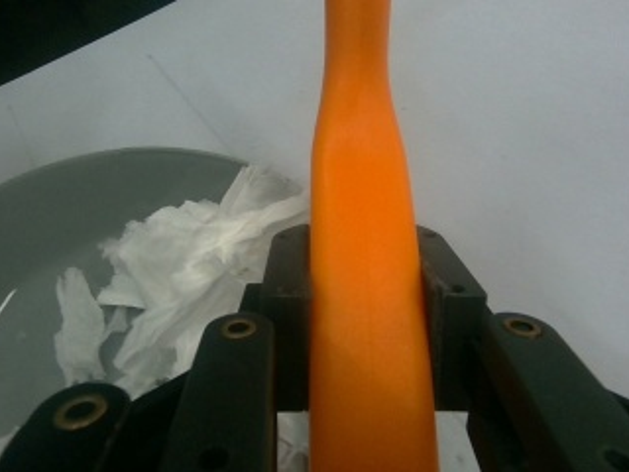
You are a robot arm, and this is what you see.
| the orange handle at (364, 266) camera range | 8.6 centimetres |
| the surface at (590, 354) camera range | 14.0 centimetres |
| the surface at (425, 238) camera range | 10.0 centimetres |
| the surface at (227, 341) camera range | 6.9 centimetres |
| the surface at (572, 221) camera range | 16.6 centimetres |
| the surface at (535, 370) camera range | 6.0 centimetres |
